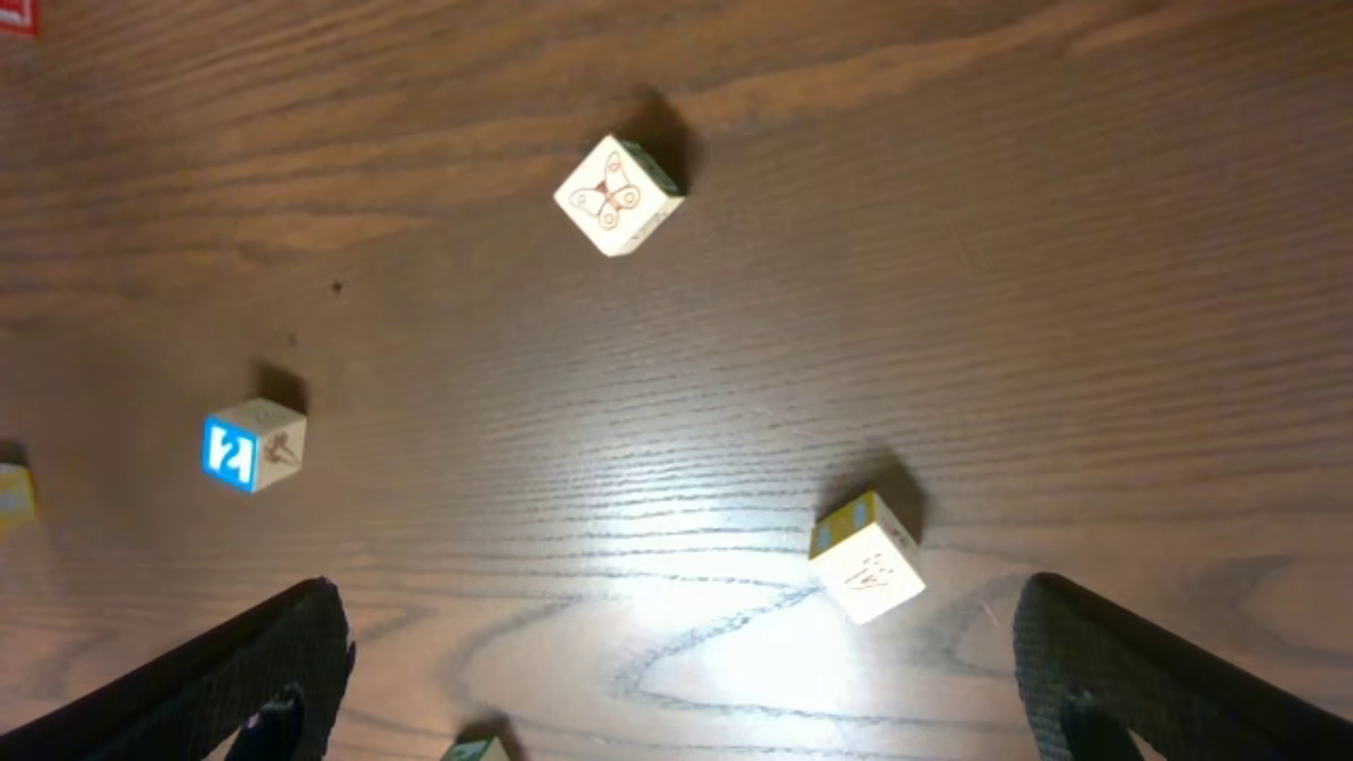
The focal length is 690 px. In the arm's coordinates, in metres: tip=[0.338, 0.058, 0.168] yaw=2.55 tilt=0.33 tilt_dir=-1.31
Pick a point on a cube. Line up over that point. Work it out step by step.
Cube: at (618, 197)
Spot straight below the gripper: (789, 372)
Error right in the image: about -0.057 m
Error up in the image: about 0.065 m
Image right, in the arm's axes = (cos(yaw), sin(yaw)) = (cos(2.55), sin(2.55)) = (-0.830, 0.558)
Image up, in the arm's axes = (-sin(yaw), cos(yaw)) = (-0.558, -0.830)
Move = error right * image right + error up * image up = -0.057 * (-0.830, 0.558) + 0.065 * (-0.558, -0.830) = (0.011, -0.086) m
New position = tip + move = (0.338, 0.058) + (0.011, -0.086) = (0.349, -0.028) m
Length of the move = sqrt(0.011^2 + (-0.086)^2) = 0.087 m
Lined up already (within 0.02 m)? 0.087 >= 0.02, so no
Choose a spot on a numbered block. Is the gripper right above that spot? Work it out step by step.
Numbered block: at (256, 432)
Spot straight below the gripper: (789, 372)
Error right in the image: about -0.231 m
Error up in the image: about -0.034 m
Image right, in the arm's axes = (cos(yaw), sin(yaw)) = (cos(2.55), sin(2.55)) = (-0.830, 0.558)
Image up, in the arm's axes = (-sin(yaw), cos(yaw)) = (-0.558, -0.830)
Move = error right * image right + error up * image up = -0.231 * (-0.830, 0.558) + (-0.034) * (-0.558, -0.830) = (0.211, -0.101) m
New position = tip + move = (0.338, 0.058) + (0.211, -0.101) = (0.549, -0.043) m
Length of the move = sqrt(0.211^2 + (-0.101)^2) = 0.234 m
Lined up (within 0.02 m)? 0.234 >= 0.02, so no
